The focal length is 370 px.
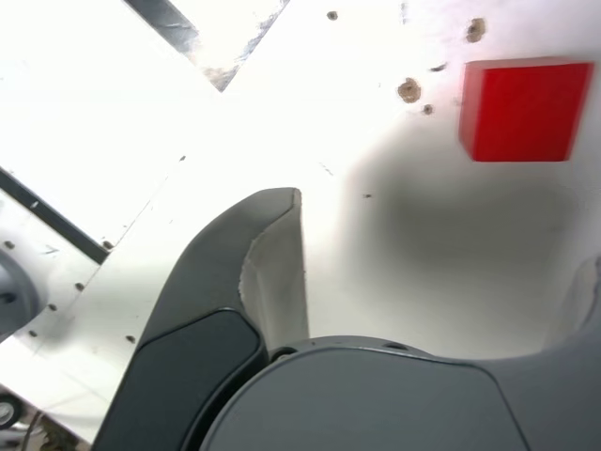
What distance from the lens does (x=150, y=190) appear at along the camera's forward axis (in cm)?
26.1

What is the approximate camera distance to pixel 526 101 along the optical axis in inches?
5.91

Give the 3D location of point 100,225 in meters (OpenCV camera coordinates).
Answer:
(-0.155, -0.001, 0.287)

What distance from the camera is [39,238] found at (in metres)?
0.308

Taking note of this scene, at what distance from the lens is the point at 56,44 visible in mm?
225

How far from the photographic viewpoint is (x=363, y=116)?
20.7cm

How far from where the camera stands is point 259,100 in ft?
0.705

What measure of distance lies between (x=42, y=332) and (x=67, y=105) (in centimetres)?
25.1

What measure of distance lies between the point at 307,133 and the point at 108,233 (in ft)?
0.595

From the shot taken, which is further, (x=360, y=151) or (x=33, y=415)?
(x=33, y=415)

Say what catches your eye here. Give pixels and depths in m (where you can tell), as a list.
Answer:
- dark band (173, 24)
- red cube (522, 110): 0.152 m

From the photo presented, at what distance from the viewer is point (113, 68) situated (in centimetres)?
22.5

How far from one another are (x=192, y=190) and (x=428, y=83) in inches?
6.39

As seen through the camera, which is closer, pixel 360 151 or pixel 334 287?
pixel 360 151

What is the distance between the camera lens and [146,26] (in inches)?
8.22

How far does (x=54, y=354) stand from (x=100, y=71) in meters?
0.311

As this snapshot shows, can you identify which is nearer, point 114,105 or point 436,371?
point 436,371

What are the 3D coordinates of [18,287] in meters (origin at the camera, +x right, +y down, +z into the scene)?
(-0.252, 0.055, 0.328)
